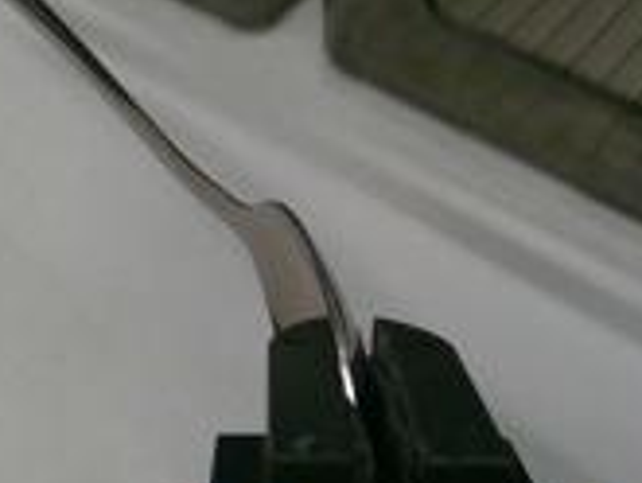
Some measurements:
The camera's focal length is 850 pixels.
(1) how far the spot at pixel [480, 247] from the spot at pixel [550, 422]
(in inches) Use a full sentence.
Solution: Measured point to point, the spot at pixel [480, 247] and the spot at pixel [550, 422] are 1.9 inches apart.
(2) Farther one, the spot at pixel [348, 107] or the spot at pixel [83, 317]? Use a full sentence.
Solution: In this photo, of the spot at pixel [348, 107] and the spot at pixel [83, 317], the more distant one is the spot at pixel [348, 107].
(3) Looking at this photo, what's the depth of the spot at pixel [134, 317], in inches? Use a full sentence.
Solution: The picture puts the spot at pixel [134, 317] at a depth of 7.7 inches.
(4) Range to the spot at pixel [379, 196], in inches? Use a full sentence.
Solution: The camera's distance to the spot at pixel [379, 196] comes out to 8.5 inches.
